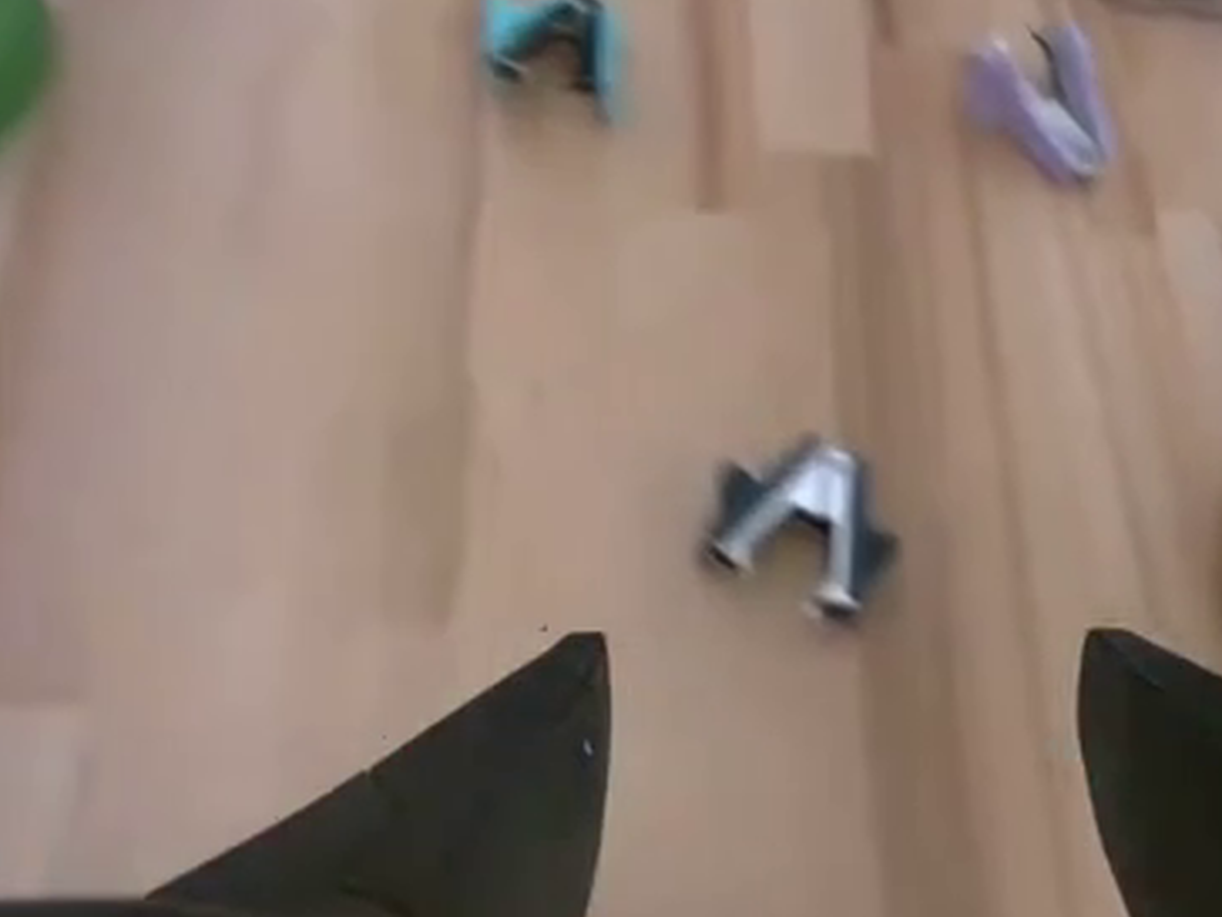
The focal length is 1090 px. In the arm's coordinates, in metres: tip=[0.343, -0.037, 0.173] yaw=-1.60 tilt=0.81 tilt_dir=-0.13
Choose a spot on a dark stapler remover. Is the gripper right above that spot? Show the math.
Dark stapler remover: pixel (800, 505)
Going straight down, the gripper lands at: (721, 874)
Gap right in the picture ≈ 0.019 m
Gap up in the picture ≈ 0.097 m
Picture right, in the arm's axes = (cos(yaw), sin(yaw)) = (cos(-1.60), sin(-1.60)) = (-0.029, -1.000)
Picture up, in the arm's axes = (-sin(yaw), cos(yaw)) = (1.000, -0.029)
Move = gap right * picture right + gap up * picture up = 0.019 * (-0.029, -1.000) + 0.097 * (1.000, -0.029) = (0.096, -0.022) m
New position = tip + move = (0.343, -0.037) + (0.096, -0.022) = (0.439, -0.059) m
Length of the move = sqrt(0.096^2 + (-0.022)^2) = 0.098 m
Lined up (within 0.02 m)? 0.098 >= 0.02, so no
